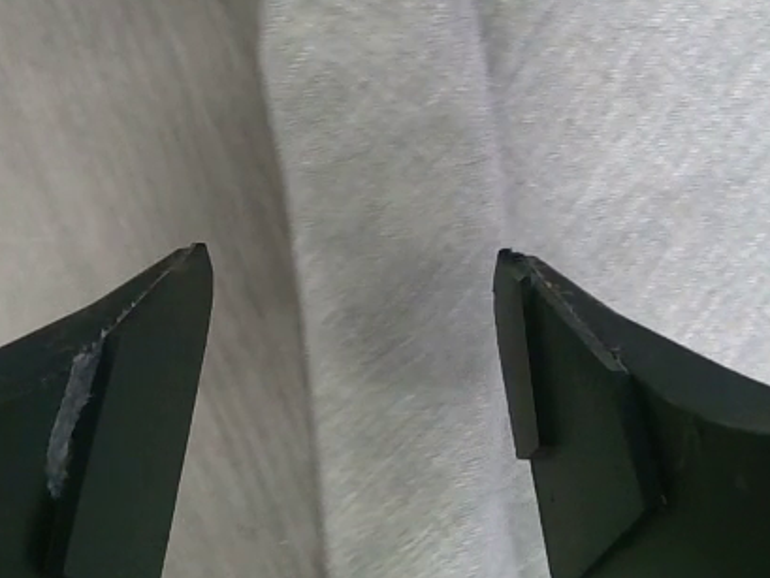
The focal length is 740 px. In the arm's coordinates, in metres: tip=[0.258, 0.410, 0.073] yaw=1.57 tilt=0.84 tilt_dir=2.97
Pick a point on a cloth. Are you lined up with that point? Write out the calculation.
Cloth: at (597, 74)
Where the gripper would land if lowered straight down: (329, 250)
Error right in the picture ≈ 0.079 m
Error up in the picture ≈ 0.047 m
Picture right, in the arm's axes = (cos(yaw), sin(yaw)) = (cos(1.57), sin(1.57)) = (0.001, 1.000)
Picture up, in the arm's axes = (-sin(yaw), cos(yaw)) = (-1.000, 0.001)
Move = error right × picture right + error up × picture up = 0.079 × (0.001, 1.000) + 0.047 × (-1.000, 0.001) = (-0.047, 0.079) m
Target = tip + move = (0.258, 0.410) + (-0.047, 0.079) = (0.211, 0.489) m
Length of the move = √((-0.047)² + 0.079²) = 0.092 m
Lined up (within 0.02 m)? 0.092 ≥ 0.02, so no
